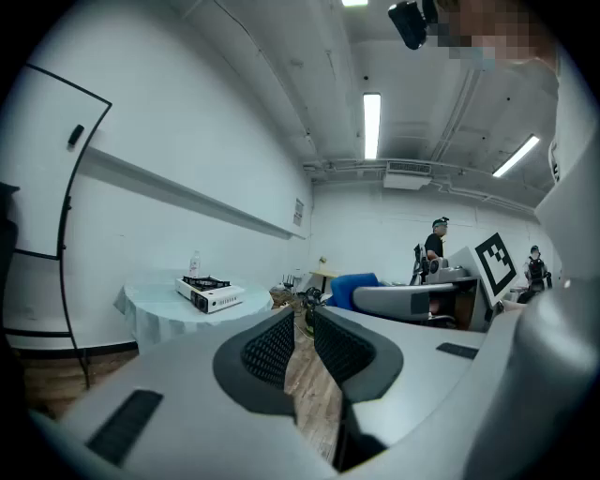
**Question:** Of point (228, 260) and point (271, 202), which has the smaller depth?
**Answer:** Point (228, 260).

**Question:** What is the direct line distance between point (296, 367) and point (323, 249)? Use m.
**Answer:** 2.56 m.

**Question:** How far off is point (323, 249) from whoever took this picture? Use m.
**Answer:** 3.36 m.

**Question:** Going by depth from the camera, is point (236, 185) the nearer one relative to point (296, 367)?
**Answer:** No.

**Question:** Point (261, 254) is how far from the camera? Use m.
**Answer:** 2.23 m.

